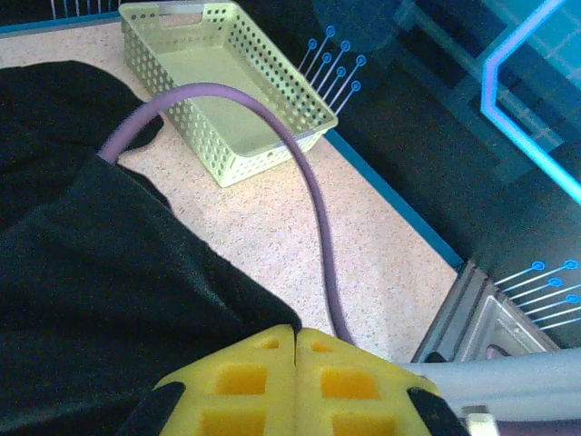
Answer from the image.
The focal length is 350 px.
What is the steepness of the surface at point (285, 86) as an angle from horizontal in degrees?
85°
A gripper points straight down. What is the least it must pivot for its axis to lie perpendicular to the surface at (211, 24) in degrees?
87°
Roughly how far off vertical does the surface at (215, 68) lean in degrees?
89°
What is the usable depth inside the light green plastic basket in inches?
3.1 inches
